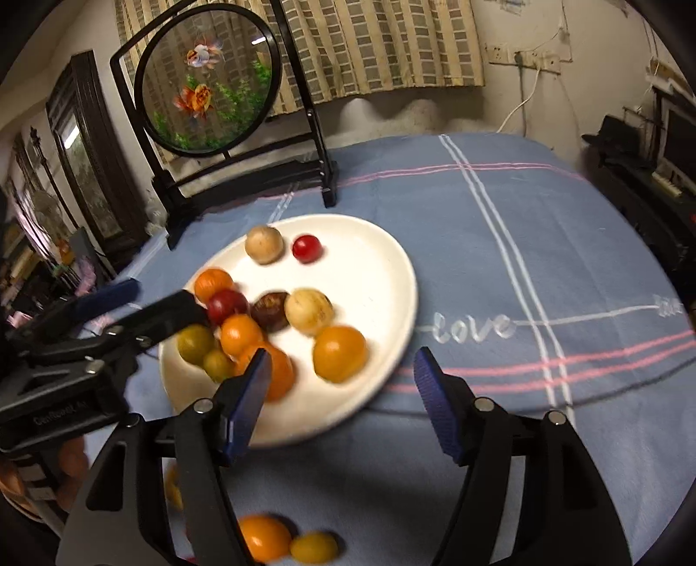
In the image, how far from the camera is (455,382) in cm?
8.8

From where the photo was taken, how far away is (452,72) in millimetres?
620

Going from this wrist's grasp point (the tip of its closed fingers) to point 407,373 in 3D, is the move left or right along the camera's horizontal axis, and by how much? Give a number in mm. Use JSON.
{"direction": "right", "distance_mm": 45}

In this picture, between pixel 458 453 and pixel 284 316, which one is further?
pixel 284 316

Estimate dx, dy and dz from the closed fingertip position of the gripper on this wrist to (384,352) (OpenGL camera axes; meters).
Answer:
(0.026, -0.009, -0.045)

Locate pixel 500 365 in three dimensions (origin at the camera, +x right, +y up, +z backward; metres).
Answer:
(0.111, -0.058, -0.162)

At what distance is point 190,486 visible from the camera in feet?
0.14

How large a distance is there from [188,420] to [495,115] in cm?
116.2

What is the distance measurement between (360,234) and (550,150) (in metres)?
0.48

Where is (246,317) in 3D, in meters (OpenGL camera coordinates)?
(-0.082, -0.028, -0.212)

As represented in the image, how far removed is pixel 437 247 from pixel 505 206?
11.5 cm

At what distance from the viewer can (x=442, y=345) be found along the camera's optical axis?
0.622 feet

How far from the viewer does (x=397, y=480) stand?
13.1 centimetres

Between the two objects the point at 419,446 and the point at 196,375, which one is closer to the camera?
the point at 419,446

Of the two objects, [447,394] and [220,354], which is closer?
[447,394]

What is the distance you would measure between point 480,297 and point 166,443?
0.748 ft

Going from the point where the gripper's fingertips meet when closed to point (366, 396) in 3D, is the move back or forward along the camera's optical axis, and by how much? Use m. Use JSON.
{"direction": "forward", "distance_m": 0.019}

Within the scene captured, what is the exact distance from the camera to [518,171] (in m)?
0.32

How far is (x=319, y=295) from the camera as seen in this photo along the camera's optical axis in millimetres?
214

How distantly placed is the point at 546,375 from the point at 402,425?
4.31 inches

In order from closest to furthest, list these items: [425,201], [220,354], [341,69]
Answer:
[220,354] → [425,201] → [341,69]

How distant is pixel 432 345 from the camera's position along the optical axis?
0.19 m

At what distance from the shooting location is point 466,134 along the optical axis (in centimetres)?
45.3

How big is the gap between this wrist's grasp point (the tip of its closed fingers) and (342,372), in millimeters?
48

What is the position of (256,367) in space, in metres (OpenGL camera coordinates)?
(-0.035, -0.033, -0.100)

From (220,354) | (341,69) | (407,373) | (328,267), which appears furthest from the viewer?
(341,69)

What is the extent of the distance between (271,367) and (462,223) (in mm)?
252
